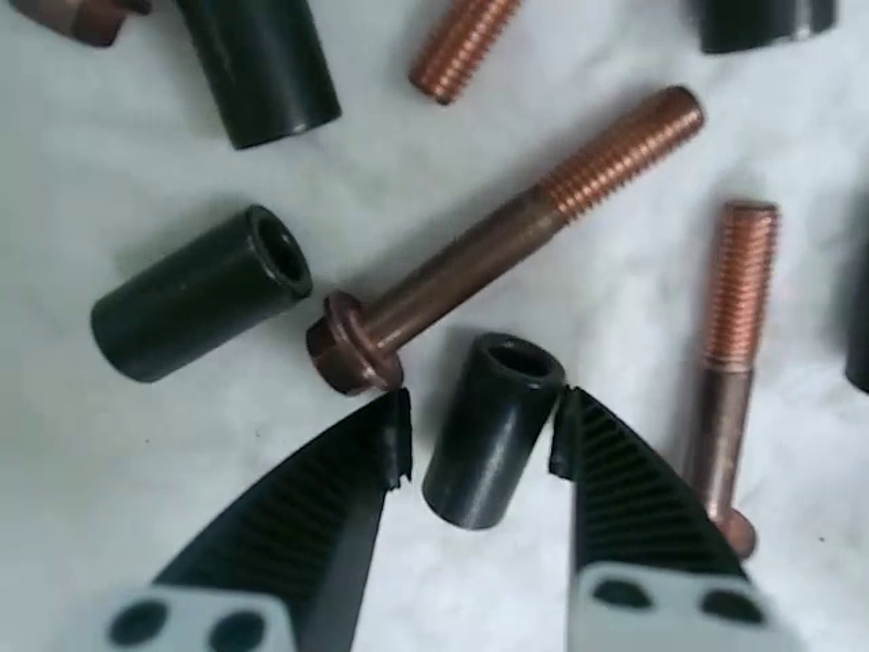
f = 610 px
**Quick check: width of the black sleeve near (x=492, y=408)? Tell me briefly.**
Somewhere near 1.7 centimeters.

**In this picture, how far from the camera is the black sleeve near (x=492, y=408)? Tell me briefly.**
10.8 centimeters.

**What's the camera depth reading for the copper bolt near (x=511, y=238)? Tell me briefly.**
That's 9.9 centimeters.

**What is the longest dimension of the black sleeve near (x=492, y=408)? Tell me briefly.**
Roughly 3.8 centimeters.

